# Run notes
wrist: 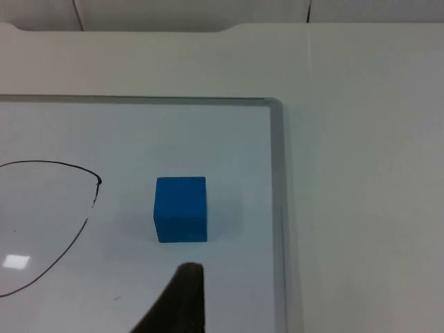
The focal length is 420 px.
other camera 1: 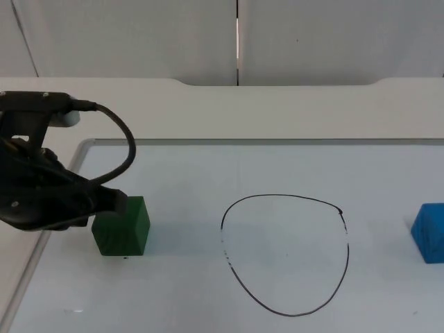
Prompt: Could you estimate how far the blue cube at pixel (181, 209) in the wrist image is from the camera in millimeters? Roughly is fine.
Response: 394mm

